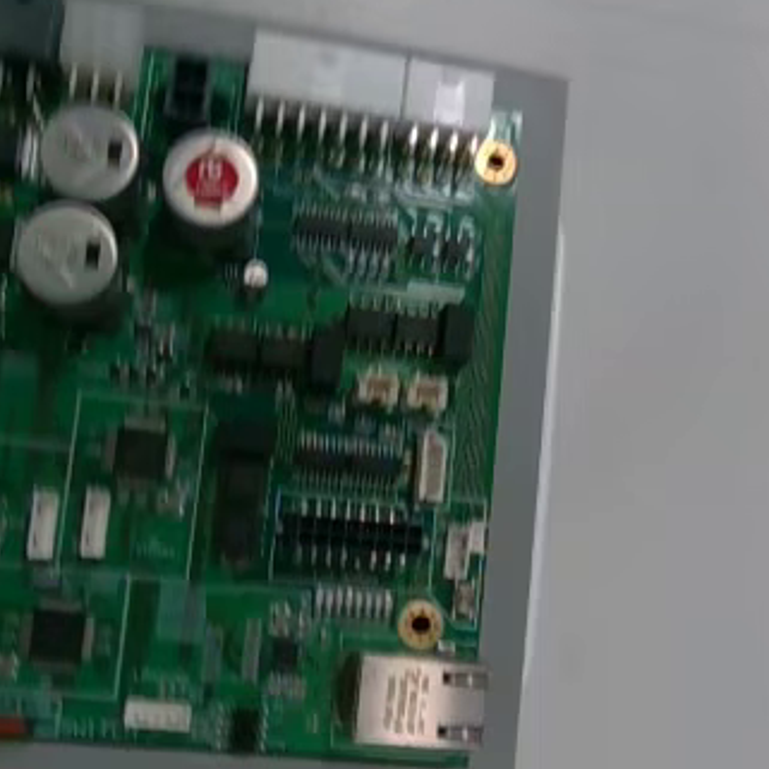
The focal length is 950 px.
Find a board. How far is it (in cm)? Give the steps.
Pixel: (97, 377)
Edges: (140, 746), (175, 52)
Span in the image = sqrt((175 - 140)^2 + (746 - 52)^2) = 695 px
Actual span ≈ 13.7 cm
Distance from the camera = focal length * actual span / span in the image = 950 * 13.7 / 695 = 18.7 cm
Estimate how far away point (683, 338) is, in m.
0.369
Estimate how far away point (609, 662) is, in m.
0.346
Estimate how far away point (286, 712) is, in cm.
18.6
